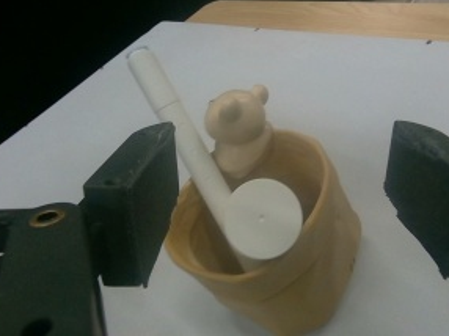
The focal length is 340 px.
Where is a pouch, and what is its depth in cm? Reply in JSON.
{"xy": [280, 272], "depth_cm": 12.0}
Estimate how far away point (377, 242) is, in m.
0.189
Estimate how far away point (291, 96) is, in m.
0.303
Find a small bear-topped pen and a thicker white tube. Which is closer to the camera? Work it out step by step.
Small bear-topped pen: pixel (239, 129), depth ≈ 14.6 cm
Thicker white tube: pixel (264, 219), depth ≈ 11.4 cm
Comparison: 11.4 < 14.6
Closer to the camera: thicker white tube
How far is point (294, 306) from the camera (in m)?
0.139
